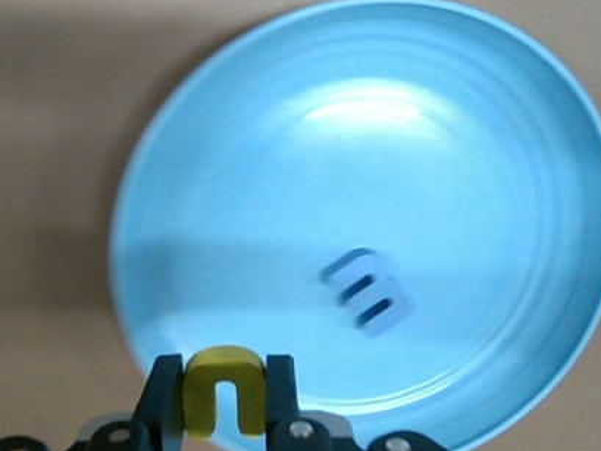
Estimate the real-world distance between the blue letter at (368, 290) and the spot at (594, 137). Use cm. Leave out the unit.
10.4
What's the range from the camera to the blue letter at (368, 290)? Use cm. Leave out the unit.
24.1
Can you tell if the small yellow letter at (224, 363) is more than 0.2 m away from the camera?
no
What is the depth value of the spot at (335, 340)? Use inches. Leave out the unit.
9.9
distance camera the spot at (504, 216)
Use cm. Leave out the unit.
24.4
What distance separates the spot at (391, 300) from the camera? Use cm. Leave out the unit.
24.3
